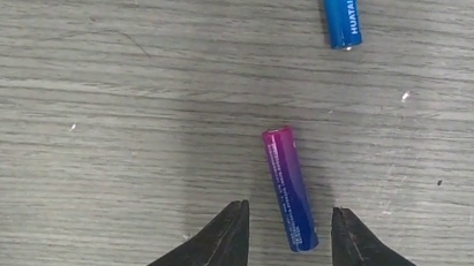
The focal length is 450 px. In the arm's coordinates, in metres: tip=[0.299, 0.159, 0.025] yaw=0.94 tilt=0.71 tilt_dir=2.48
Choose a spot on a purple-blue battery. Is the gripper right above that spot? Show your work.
Purple-blue battery: pixel (286, 173)
Spot straight below the gripper: (288, 215)
Offset right in the picture ≈ -0.001 m
Offset up in the picture ≈ 0.014 m
Picture right, in the arm's axes = (cos(yaw), sin(yaw)) = (cos(0.94), sin(0.94)) = (0.590, 0.808)
Picture up, in the arm's axes = (-sin(yaw), cos(yaw)) = (-0.808, 0.590)
Move = offset right × picture right + offset up × picture up = -0.001 × (0.590, 0.808) + 0.014 × (-0.808, 0.590) = (-0.012, 0.007) m
Target = tip + move = (0.299, 0.159) + (-0.012, 0.007) = (0.287, 0.166) m
Distance to move = √((-0.012)² + 0.007²) = 0.014 m
Lined up (within 0.02 m)? 0.014 < 0.02, so yes
